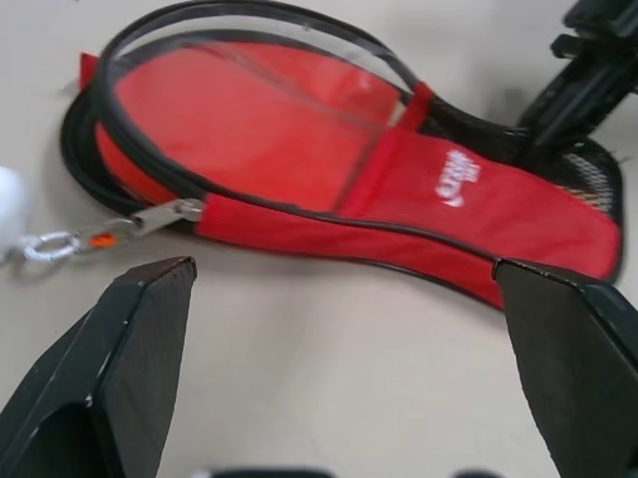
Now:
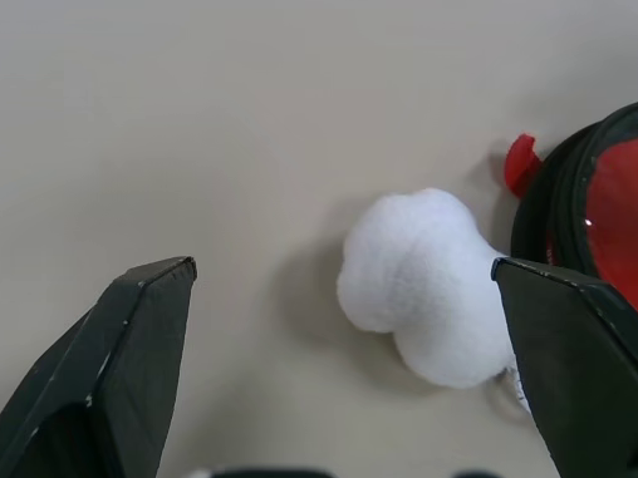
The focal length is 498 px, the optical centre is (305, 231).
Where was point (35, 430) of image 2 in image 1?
on the gripper
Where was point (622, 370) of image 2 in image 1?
on the gripper
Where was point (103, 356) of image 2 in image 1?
on the gripper
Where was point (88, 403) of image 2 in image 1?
on the gripper
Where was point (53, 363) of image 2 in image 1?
on the gripper
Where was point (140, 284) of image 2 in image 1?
on the gripper
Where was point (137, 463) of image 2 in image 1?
on the gripper
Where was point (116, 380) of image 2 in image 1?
on the gripper
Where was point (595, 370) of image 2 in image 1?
on the gripper
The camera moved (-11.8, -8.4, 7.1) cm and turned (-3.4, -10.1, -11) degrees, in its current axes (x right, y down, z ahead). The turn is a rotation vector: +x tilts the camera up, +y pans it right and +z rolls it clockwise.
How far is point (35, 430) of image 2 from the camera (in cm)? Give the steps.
Match in image 1: it moves with the camera, so can't triangulate
Estimated depth ≈ 5.7 cm
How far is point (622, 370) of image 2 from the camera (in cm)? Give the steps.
Match in image 1: it moves with the camera, so can't triangulate
Estimated depth ≈ 6.5 cm
